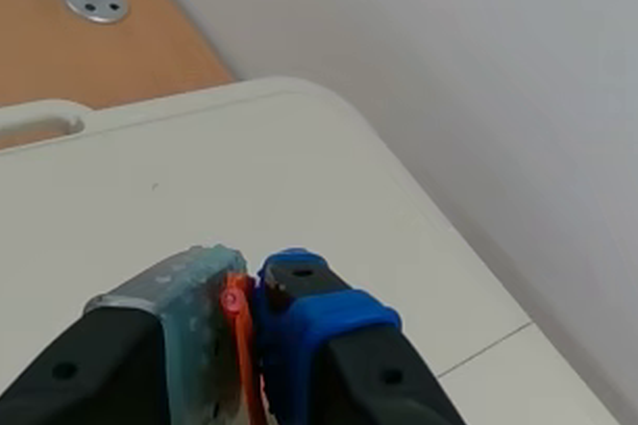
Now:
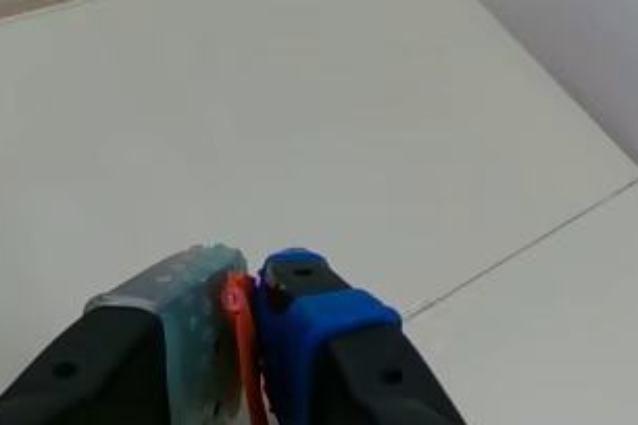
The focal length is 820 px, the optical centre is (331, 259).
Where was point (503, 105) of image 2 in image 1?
[415, 252]
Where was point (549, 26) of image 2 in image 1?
[460, 173]
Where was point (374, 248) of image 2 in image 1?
hidden
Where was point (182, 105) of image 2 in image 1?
[132, 243]
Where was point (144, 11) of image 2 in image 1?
[103, 154]
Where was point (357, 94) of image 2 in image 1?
[288, 239]
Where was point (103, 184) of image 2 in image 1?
[57, 314]
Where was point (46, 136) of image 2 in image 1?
[9, 267]
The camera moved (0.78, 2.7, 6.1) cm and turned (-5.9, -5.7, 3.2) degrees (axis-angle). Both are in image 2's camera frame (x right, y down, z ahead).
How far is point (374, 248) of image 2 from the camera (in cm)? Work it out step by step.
Match in image 1: hidden, so can't triangulate
Depth ≈ 42.6 cm
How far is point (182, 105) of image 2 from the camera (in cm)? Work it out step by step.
Match in image 1: (132, 243)
Lens distortion: small
With the camera's turn undone = (132, 243) rotated by (5.9, 5.7, -3.2) degrees = (213, 168)
Disparity in y = 168 - 105 = 63 px
Pixels from centre = 168 - 259 = -91 px
Depth = (focal length * move down - pixels from centre * move ahead) / disparity = (820 * 2.7 - (-91) * 6.1) / 63 = (2214 - (-555.1)) / 63 = 2769.1 / 63 = 44.0 cm
